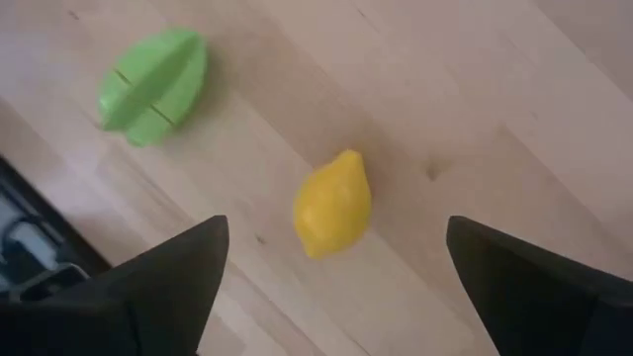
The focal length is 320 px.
The yellow lemon has a width of 0.043 metres.
